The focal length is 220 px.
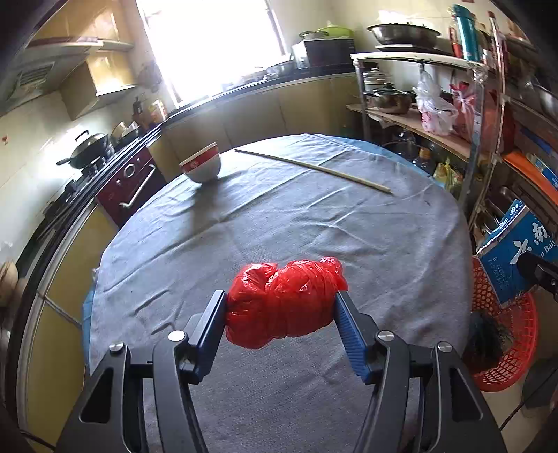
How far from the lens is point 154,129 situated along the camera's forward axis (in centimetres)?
113.5

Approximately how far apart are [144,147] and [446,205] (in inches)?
53.97

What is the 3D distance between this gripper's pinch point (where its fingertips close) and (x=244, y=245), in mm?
245

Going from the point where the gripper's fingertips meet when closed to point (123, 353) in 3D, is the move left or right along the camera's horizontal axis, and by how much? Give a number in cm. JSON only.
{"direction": "left", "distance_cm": 6.2}

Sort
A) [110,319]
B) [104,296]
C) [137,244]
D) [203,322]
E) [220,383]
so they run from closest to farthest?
[203,322]
[220,383]
[110,319]
[104,296]
[137,244]

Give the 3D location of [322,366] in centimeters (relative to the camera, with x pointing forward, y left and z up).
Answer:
(20.4, -4.8, -14.1)

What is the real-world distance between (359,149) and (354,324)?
0.537 m

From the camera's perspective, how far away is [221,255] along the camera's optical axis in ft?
1.194

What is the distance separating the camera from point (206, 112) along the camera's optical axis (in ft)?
4.201

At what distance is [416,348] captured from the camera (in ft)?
0.221

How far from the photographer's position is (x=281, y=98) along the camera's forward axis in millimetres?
1298

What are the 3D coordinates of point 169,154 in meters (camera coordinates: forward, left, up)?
(1.314, 0.791, 0.618)

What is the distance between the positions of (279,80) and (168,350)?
1647 mm

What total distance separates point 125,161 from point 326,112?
138.5cm

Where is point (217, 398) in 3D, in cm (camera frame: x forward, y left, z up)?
(19.8, 7.4, -19.1)

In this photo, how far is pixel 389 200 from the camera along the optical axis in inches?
13.90

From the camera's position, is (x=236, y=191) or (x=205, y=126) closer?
(x=236, y=191)

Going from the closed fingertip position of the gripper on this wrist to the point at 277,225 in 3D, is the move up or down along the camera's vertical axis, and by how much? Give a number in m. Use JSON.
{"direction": "up", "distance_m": 0.060}

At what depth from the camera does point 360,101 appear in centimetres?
133.3

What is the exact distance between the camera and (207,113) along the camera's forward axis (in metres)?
1.287

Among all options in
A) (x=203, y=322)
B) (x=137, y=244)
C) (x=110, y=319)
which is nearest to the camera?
(x=203, y=322)

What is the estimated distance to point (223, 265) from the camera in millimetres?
348

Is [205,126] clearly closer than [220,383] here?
No

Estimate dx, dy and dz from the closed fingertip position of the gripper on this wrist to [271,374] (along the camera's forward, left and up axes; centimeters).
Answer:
(8.0, 0.9, -12.0)

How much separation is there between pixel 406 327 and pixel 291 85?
1587 millimetres

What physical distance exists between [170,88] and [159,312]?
2128 mm

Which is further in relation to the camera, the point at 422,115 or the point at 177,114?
the point at 177,114
